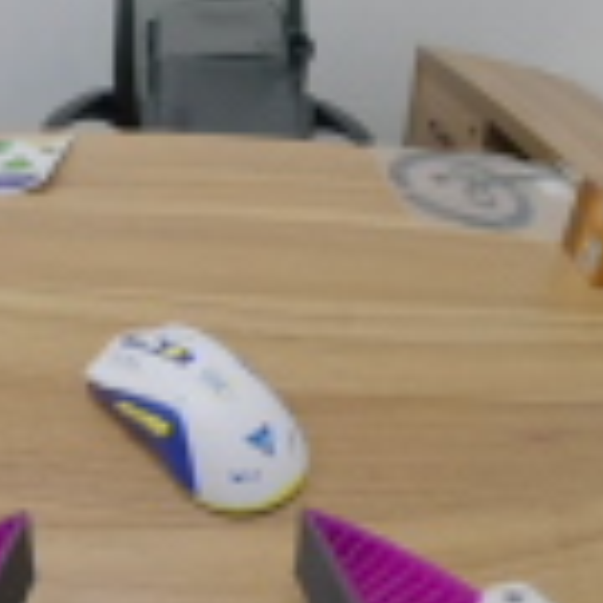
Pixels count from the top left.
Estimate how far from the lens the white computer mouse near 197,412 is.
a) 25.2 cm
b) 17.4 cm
a) 25.2 cm
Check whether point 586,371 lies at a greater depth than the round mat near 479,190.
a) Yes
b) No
b) No
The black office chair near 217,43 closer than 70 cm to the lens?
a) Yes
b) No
b) No
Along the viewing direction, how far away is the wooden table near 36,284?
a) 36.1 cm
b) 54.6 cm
a) 36.1 cm
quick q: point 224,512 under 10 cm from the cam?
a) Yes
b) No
b) No
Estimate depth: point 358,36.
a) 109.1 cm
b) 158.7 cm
b) 158.7 cm
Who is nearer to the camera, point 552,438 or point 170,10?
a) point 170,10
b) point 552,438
b) point 552,438
